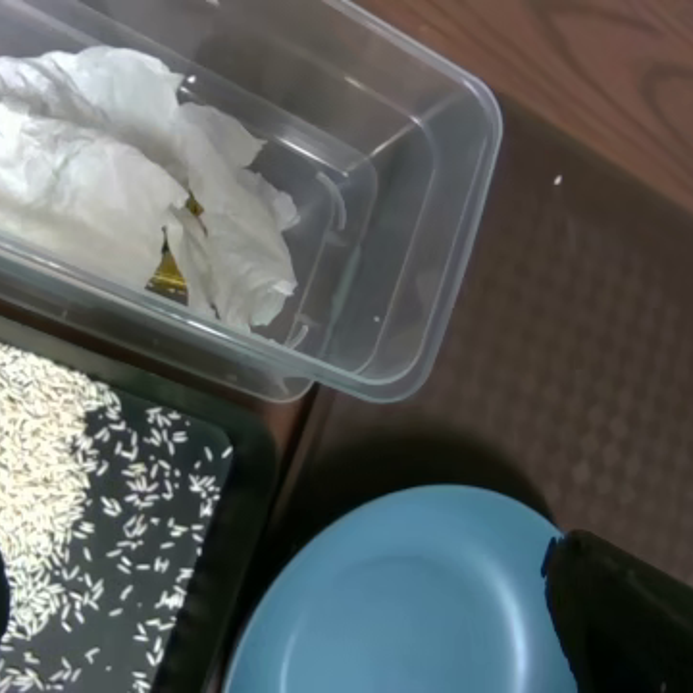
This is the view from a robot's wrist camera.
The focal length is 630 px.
How would the gripper need to translate, in its own coordinates, for its tips to touch the black tray at x=201, y=632?
=> 3 centimetres left, 17 centimetres down and 13 centimetres forward, gripper frame.
